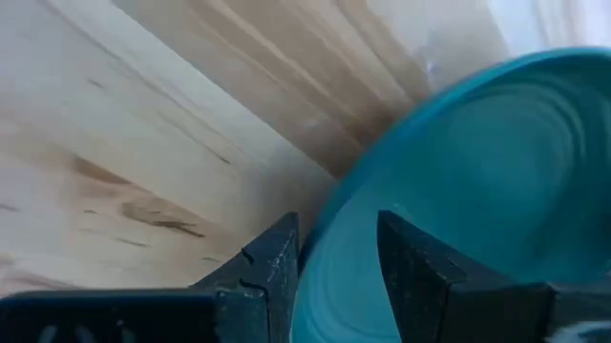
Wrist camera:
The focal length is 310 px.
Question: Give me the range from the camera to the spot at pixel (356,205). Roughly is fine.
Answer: 13 centimeters.

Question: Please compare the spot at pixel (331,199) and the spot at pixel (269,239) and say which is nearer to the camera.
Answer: The spot at pixel (269,239).

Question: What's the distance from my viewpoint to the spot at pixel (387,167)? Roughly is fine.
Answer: 13 centimeters.

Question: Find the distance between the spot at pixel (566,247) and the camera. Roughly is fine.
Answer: 18 centimeters.

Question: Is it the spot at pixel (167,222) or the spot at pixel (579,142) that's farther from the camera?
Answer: The spot at pixel (579,142).

